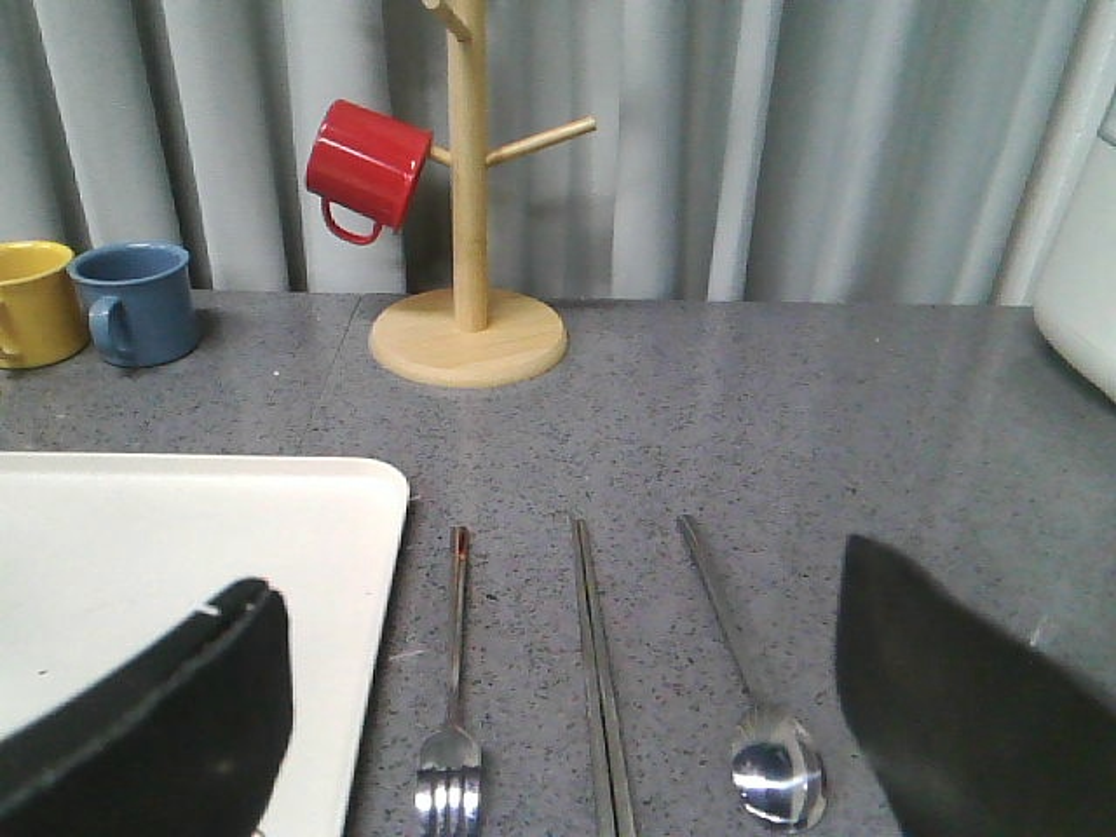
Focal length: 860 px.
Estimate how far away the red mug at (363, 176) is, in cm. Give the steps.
Real span ≈ 7.0 cm
Edges: (310, 157), (411, 194)
Span in the image = √((411 − 310)² + (194 − 157)²) = 108 px
Depth = focal length × real span ÷ span in the image = 860 × 7.0 ÷ 108 = 55.7 cm
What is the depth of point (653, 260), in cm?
72.7
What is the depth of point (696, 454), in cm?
53.5
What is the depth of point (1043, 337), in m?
0.698
